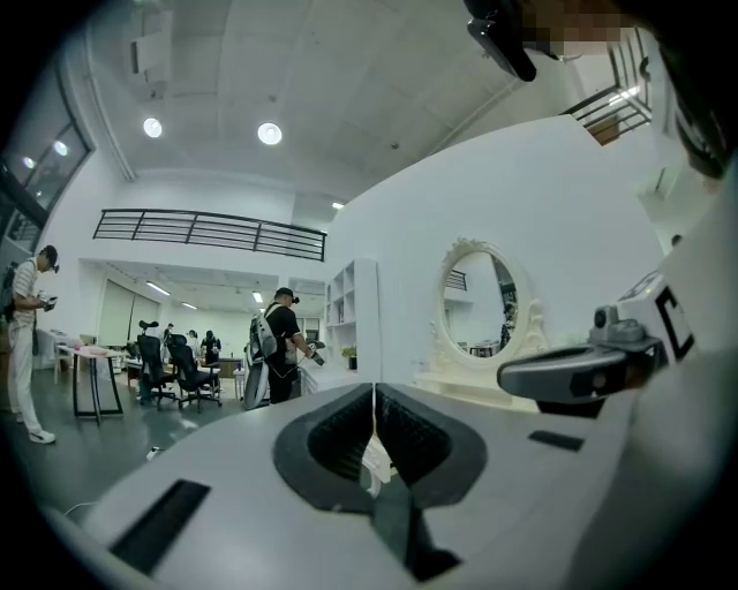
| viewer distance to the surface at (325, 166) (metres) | 4.1 |
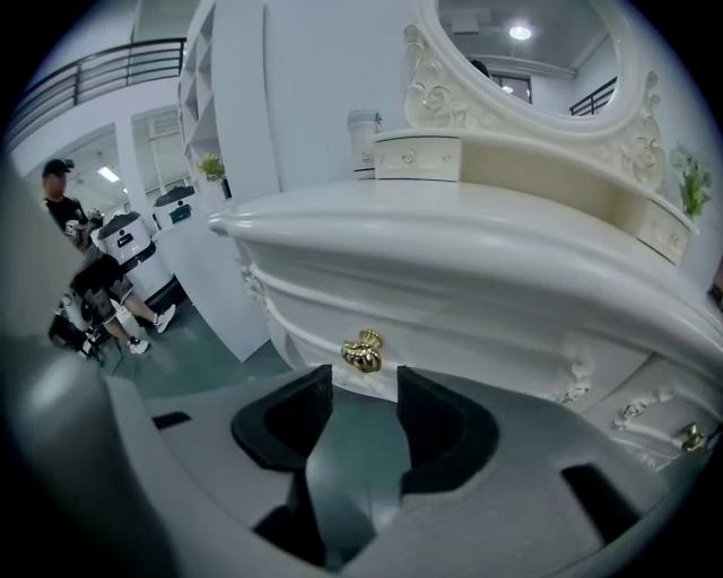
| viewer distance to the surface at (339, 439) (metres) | 0.5 |
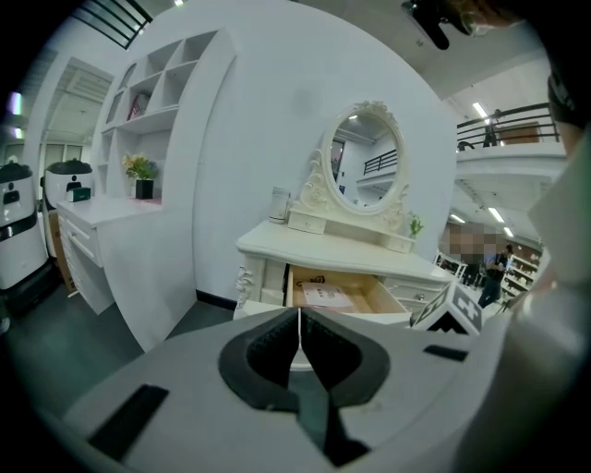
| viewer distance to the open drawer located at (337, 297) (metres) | 0.4 |
